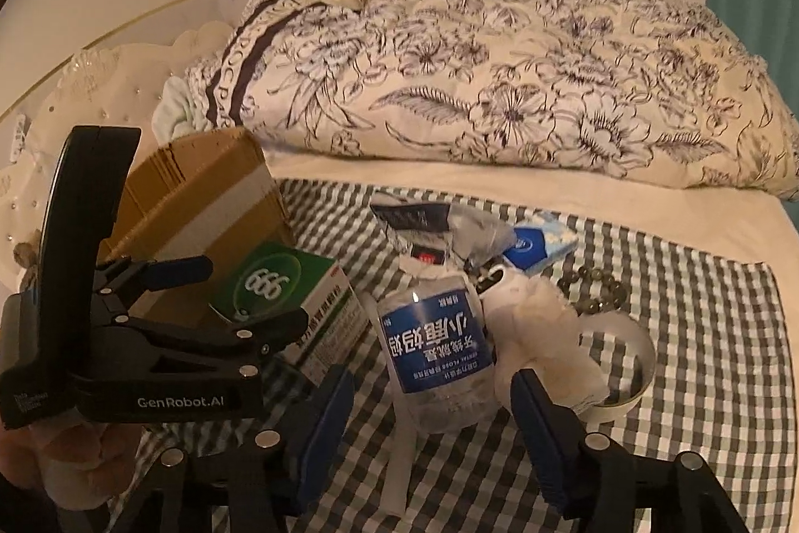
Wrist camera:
> Does the blue label at x=437, y=344 fit in 4 centimeters of space side to side?
no
> In terms of depth, which comes first from the camera: the blue label at x=437, y=344 or the brown cardboard box?
the blue label
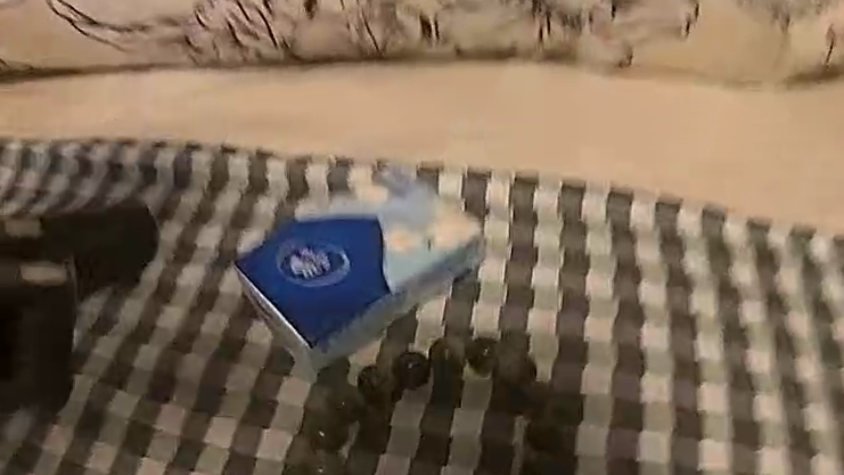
> Does the box fit in 4 centimeters of space side to side?
no
